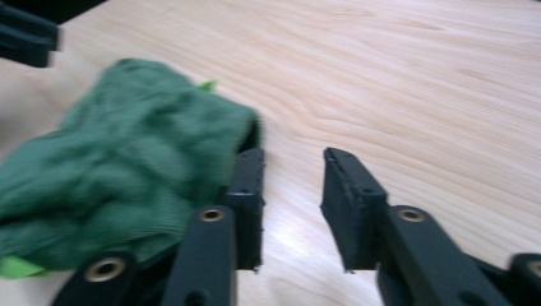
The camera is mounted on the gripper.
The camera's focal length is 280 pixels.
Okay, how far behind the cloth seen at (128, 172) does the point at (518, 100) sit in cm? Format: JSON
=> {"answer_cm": 2.9}
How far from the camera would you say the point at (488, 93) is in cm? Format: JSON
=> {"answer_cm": 20.6}
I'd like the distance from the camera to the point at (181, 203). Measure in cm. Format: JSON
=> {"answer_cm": 16.8}
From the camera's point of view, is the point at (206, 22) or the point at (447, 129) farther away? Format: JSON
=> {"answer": "point at (206, 22)"}
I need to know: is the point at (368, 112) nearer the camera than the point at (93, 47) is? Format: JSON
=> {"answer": true}
